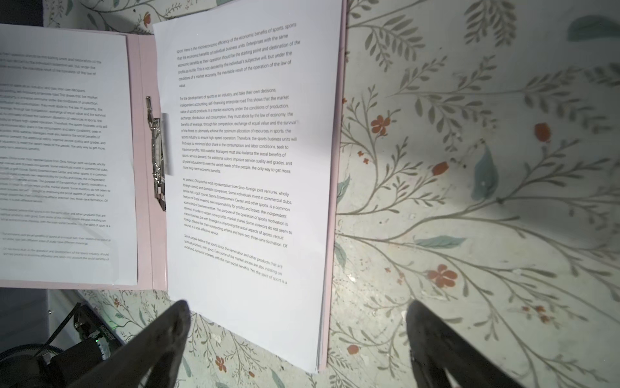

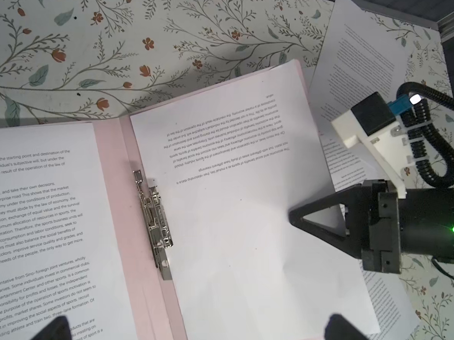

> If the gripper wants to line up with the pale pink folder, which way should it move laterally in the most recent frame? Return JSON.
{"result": "left"}
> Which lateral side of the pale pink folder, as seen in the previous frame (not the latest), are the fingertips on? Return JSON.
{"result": "right"}
